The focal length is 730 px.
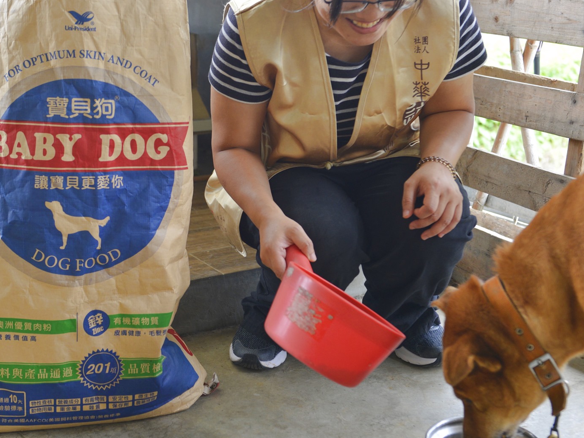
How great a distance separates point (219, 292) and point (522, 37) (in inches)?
49.4

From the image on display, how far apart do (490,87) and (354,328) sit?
1.32 metres

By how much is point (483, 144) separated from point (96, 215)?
4005 mm

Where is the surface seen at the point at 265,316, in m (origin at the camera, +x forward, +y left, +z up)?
(2.11, 0.08, -0.28)

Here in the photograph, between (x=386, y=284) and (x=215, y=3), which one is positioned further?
(x=215, y=3)

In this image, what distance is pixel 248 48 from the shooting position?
5.80 ft

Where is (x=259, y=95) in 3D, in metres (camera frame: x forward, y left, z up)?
(1.84, 0.08, 0.31)

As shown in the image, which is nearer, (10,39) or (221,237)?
(10,39)

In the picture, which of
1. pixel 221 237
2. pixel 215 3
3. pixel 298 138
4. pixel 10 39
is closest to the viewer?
pixel 10 39

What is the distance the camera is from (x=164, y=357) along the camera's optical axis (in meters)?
1.80

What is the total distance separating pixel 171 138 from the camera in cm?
171

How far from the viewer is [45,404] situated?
5.65ft

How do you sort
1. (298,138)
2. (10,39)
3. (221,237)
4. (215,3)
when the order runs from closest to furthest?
(10,39) < (298,138) < (221,237) < (215,3)

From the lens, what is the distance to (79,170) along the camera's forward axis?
1.65 metres

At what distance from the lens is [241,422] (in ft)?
6.01

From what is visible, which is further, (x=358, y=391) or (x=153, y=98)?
(x=358, y=391)

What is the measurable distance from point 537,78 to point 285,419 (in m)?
1.52

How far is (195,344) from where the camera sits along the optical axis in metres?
2.24

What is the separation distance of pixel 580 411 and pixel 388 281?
1.96 feet

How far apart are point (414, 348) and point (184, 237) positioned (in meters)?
0.78

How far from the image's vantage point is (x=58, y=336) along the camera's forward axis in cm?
169

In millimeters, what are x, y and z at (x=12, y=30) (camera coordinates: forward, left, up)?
(1592, 604, 409)

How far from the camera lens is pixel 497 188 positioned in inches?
97.6
